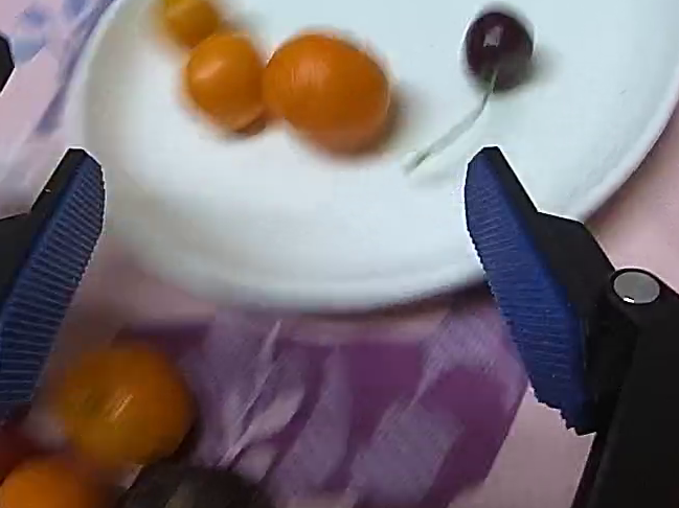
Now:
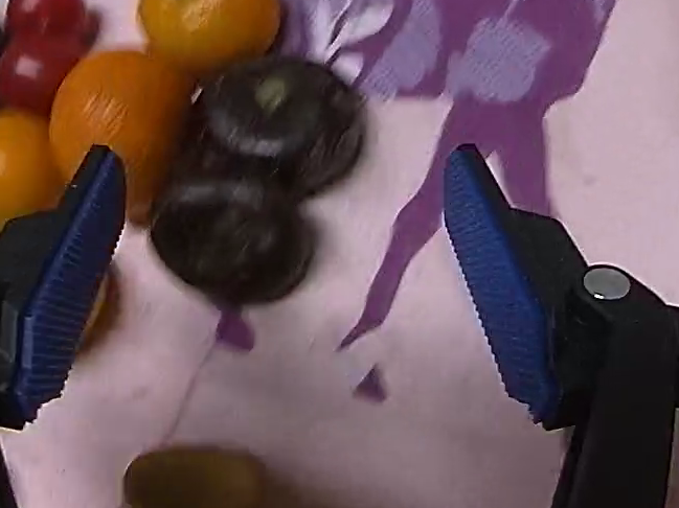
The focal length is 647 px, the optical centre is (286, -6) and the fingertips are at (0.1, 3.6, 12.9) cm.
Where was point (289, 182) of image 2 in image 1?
out of view
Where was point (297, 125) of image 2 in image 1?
out of view
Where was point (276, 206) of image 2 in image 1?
out of view
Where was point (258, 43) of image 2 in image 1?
[166, 451]
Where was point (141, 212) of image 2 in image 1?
out of view
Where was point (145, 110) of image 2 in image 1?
out of view
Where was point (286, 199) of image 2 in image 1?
out of view
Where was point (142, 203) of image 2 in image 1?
out of view
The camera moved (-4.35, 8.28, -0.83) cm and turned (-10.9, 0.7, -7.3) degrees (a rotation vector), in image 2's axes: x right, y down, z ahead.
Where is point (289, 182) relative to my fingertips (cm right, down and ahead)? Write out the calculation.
Match in image 1: out of view, so can't triangulate
Estimated depth ≈ 14.8 cm
Right of the camera = (x − centre x) × depth / focal length = (289 − 286) × 14.8 / 647 = 0.1 cm
Down from the camera = (y − centre y) × depth / focal length = (182 − (-6)) × 14.8 / 647 = 4.3 cm
From the fingertips = (right, down, depth) − fingertips = (0.1, 4.3, 14.8) − (0.1, 3.6, 12.9) = (0.0, 0.7, 1.9) cm
Would the fingertips close on that exact spot? no
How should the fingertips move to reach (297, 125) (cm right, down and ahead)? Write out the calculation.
Match in image 1: out of view, so can't triangulate
Estimated depth ≈ 15.4 cm
Right of the camera = (x − centre x) × depth / focal length = (297 − 286) × 15.4 / 647 = 0.3 cm
Down from the camera = (y − centre y) × depth / focal length = (125 − (-6)) × 15.4 / 647 = 3.1 cm
From the fingertips = (right, down, depth) − fingertips = (0.3, 3.1, 15.4) − (0.1, 3.6, 12.9) = (0.2, -0.5, 2.5) cm
Would the fingertips close on that exact spot? no
